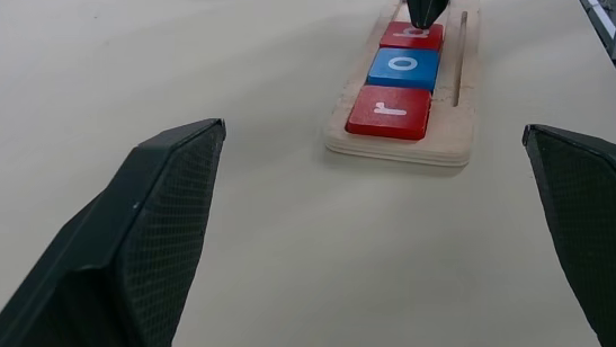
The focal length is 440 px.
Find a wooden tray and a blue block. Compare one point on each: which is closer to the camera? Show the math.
Wooden tray: at (447, 141), depth: about 16.5 cm
Blue block: at (404, 68), depth: about 20.2 cm
Compare the depths: 16.5 < 20.2
Answer: wooden tray
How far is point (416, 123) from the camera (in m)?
0.169
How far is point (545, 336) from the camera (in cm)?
9.5
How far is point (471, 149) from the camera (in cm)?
17.0
